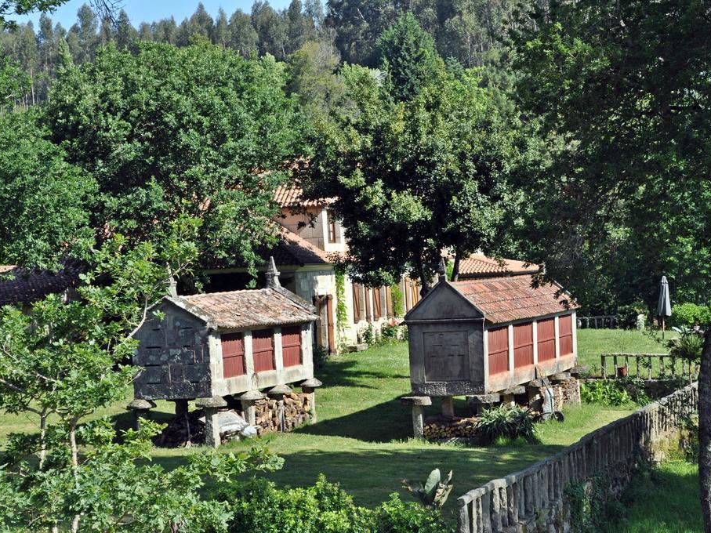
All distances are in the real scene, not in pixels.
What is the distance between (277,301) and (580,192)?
480 inches

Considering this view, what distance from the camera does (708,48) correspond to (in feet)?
48.8

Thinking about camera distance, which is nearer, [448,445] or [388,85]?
[448,445]

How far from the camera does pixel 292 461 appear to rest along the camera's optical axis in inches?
811

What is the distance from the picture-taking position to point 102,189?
33230 mm

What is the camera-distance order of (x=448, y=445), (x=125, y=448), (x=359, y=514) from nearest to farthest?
1. (x=125, y=448)
2. (x=359, y=514)
3. (x=448, y=445)

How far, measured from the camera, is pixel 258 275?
126 ft

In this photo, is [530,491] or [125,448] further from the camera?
[530,491]

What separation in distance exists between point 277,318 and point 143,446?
49.9 feet

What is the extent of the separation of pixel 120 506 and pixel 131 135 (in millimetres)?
25785

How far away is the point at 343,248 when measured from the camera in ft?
139

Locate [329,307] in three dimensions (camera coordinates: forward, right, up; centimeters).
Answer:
(4088, -112, -178)

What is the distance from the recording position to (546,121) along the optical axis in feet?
55.7

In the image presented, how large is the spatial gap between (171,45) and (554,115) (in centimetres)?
2324

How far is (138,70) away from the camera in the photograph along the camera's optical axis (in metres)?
34.4

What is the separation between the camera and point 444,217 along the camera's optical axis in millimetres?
31543

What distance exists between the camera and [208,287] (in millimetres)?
38476

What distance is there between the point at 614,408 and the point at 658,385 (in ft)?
5.50

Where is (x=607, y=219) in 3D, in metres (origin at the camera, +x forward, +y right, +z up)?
(16.78, 4.46, 0.84)

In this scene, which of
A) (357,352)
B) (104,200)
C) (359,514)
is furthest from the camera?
(357,352)

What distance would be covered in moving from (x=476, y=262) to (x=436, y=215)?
63.6 feet

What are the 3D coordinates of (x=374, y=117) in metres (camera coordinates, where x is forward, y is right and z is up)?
(32.47, 0.65, 5.13)

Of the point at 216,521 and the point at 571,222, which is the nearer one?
the point at 216,521
